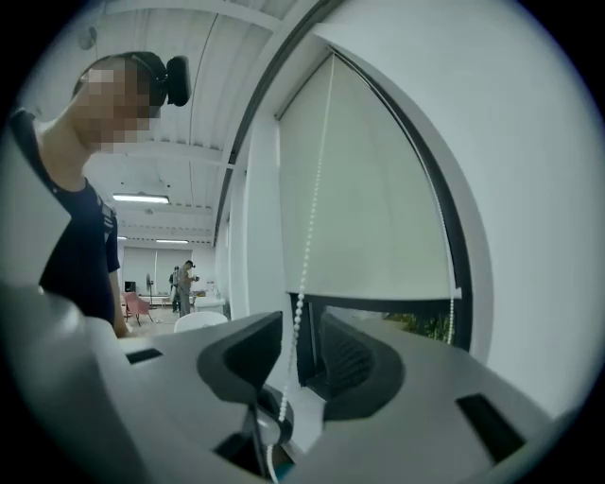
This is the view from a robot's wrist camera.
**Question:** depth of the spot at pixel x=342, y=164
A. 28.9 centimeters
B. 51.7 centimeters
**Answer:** B. 51.7 centimeters

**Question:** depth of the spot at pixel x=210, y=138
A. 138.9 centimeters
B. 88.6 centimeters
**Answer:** A. 138.9 centimeters

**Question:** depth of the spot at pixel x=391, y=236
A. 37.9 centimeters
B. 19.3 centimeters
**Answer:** A. 37.9 centimeters

